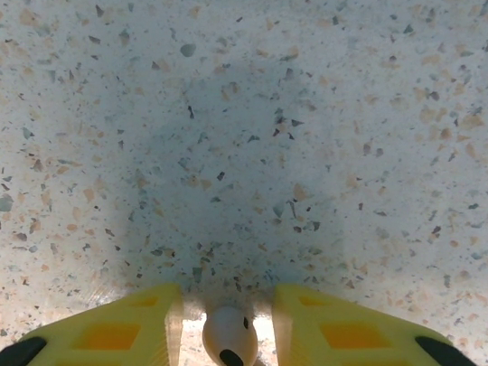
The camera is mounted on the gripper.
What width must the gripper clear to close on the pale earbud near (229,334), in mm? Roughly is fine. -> 16
